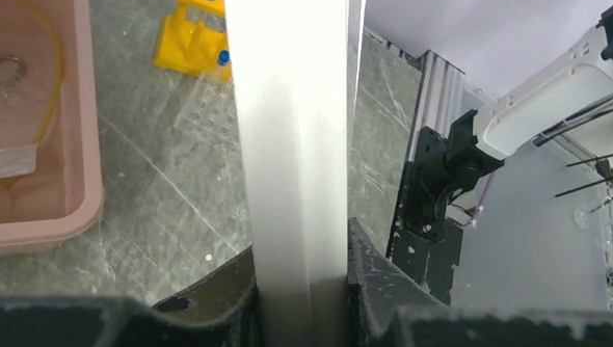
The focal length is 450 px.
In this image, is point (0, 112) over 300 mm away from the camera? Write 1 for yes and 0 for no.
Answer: 1
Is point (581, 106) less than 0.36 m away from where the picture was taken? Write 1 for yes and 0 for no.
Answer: 0
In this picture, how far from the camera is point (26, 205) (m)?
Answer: Close to 0.45 m.
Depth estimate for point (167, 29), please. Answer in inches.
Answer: Point (167, 29) sits about 23 in away.
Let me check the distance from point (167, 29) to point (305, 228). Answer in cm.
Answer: That's roughly 57 cm.
